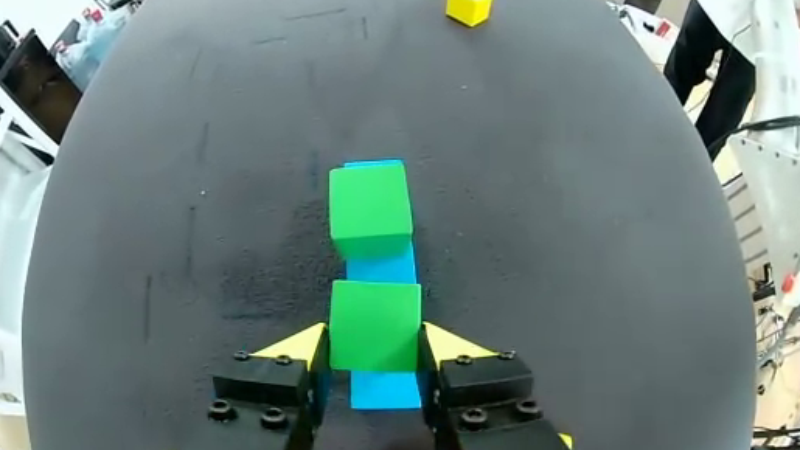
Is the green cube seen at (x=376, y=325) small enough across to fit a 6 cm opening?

Yes

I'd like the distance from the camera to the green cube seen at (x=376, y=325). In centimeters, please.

10.7 cm

